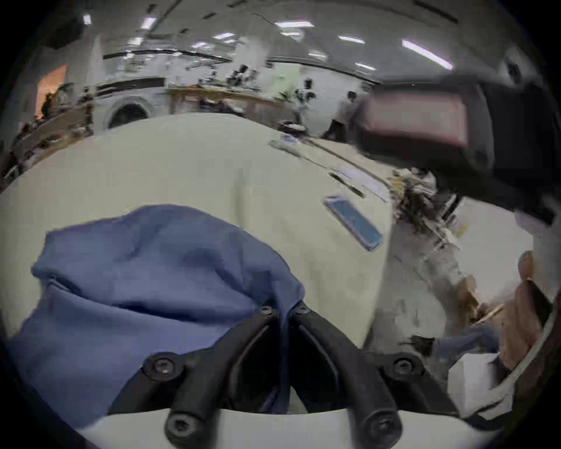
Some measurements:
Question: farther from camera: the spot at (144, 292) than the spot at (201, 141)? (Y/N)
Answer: N

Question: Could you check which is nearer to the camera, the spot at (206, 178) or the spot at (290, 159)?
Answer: the spot at (206, 178)

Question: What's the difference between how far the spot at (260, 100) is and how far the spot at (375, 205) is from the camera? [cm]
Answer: 118.1 centimeters

